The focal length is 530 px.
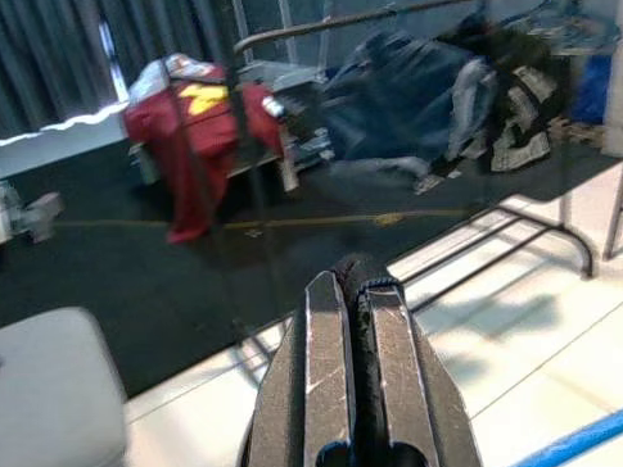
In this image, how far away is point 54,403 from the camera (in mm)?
954

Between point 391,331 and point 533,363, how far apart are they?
1368 mm

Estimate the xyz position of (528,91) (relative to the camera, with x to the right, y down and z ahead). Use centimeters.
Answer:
(49.2, -32.3, 116.8)

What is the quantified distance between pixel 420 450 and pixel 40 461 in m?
0.978

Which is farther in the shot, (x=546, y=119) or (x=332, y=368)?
(x=546, y=119)

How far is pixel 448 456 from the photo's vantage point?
0.069 metres

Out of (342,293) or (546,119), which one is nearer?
(342,293)

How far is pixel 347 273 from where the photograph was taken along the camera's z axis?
0.322 feet

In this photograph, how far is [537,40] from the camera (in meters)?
1.169

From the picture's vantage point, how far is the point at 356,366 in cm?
8.1

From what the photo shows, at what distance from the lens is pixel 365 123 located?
1113 millimetres

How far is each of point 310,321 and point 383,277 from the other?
19 millimetres

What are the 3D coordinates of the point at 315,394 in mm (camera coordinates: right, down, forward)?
(0, 22, 72)

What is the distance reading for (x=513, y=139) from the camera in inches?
48.04

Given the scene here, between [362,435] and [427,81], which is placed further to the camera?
[427,81]

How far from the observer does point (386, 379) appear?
74mm

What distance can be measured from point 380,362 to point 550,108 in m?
1.281

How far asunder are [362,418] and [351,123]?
1083 millimetres

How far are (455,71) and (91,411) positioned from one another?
0.959m

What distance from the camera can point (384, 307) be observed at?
0.087m

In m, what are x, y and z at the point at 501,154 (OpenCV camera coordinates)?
(0.458, -0.191, 1.247)
